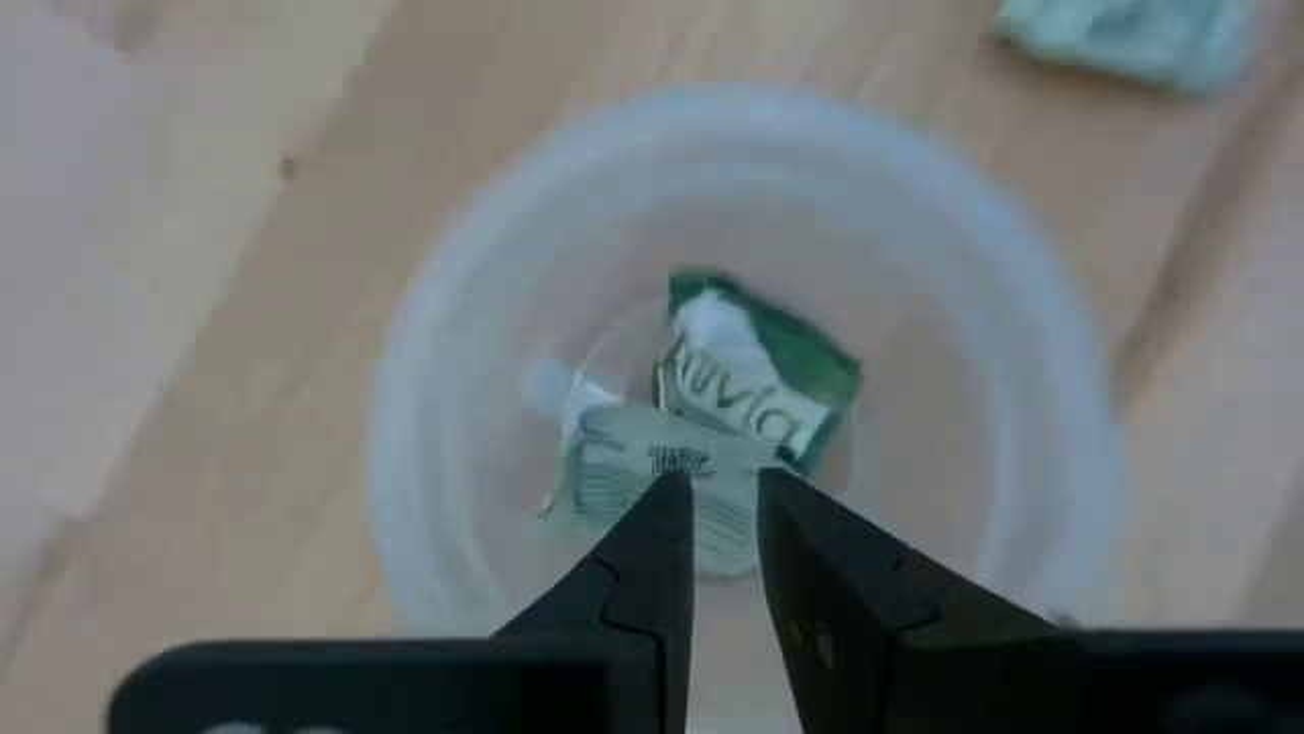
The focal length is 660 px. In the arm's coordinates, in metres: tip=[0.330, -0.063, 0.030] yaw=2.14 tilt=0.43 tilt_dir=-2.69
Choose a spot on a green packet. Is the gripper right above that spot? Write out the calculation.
Green packet: pixel (754, 376)
Where the gripper would land: (698, 475)
Gap right in the image ≈ 0.012 m
Gap up in the image ≈ 0.020 m
Image right, in the arm's axes = (cos(yaw), sin(yaw)) = (cos(2.14), sin(2.14)) = (-0.539, 0.842)
Image up, in the arm's axes = (-sin(yaw), cos(yaw)) = (-0.842, -0.539)
Move = gap right × image right + gap up × image up = 0.012 × (-0.539, 0.842) + 0.020 × (-0.842, -0.539) = (-0.023, -0.001) m
Goal = tip + move = (0.330, -0.063) + (-0.023, -0.001) = (0.307, -0.064) m
Distance to move = √((-0.023)² + (-0.001)²) = 0.023 m
Lined up (within 0.02 m)? 0.023 ≥ 0.02, so no
